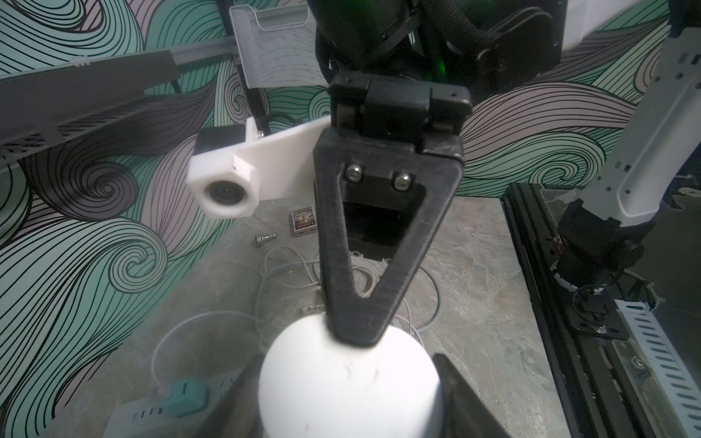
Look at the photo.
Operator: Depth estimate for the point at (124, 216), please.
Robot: About 48.2 cm
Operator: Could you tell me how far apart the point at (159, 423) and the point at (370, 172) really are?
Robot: About 44.1 cm
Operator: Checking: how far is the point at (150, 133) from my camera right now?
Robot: About 50.8 cm
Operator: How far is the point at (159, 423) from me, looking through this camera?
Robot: About 33.0 cm
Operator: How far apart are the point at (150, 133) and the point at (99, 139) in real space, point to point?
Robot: About 8.9 cm
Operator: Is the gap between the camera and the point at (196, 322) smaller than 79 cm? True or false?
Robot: True
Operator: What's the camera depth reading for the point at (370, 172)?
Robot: About 10.2 cm
